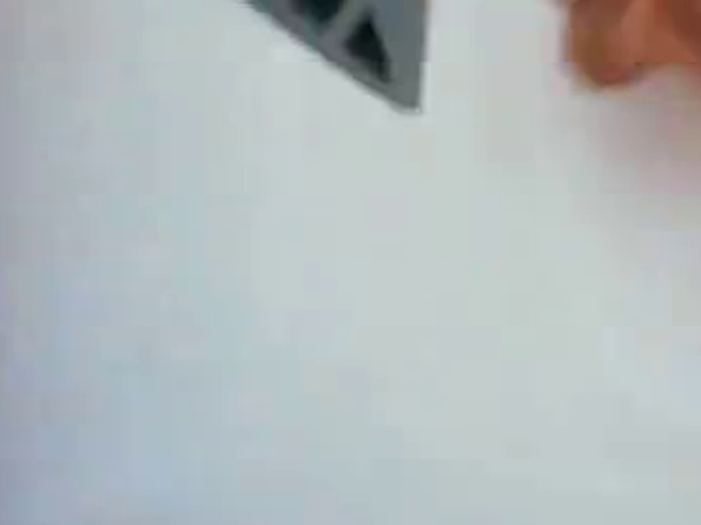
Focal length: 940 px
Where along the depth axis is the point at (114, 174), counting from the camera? I'd say 15.2cm.
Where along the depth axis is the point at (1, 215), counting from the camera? I'd say 15.4cm.
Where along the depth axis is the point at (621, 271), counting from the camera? I'd say 16.6cm.
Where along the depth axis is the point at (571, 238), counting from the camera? I'd say 16.3cm.
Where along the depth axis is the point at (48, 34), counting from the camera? I'd say 14.1cm.
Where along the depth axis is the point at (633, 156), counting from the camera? I'd say 15.5cm.
